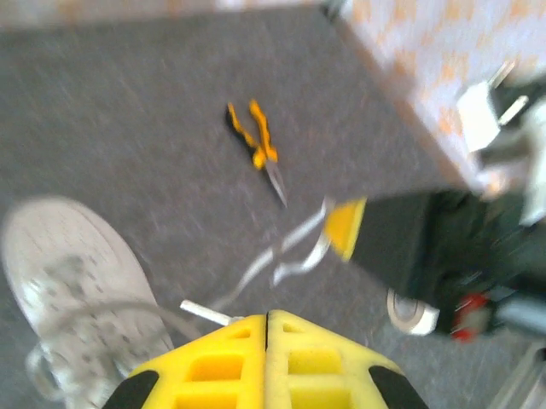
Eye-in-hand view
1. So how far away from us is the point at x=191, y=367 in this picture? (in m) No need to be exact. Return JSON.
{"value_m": 0.07}
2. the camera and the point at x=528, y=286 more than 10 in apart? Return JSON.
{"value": false}
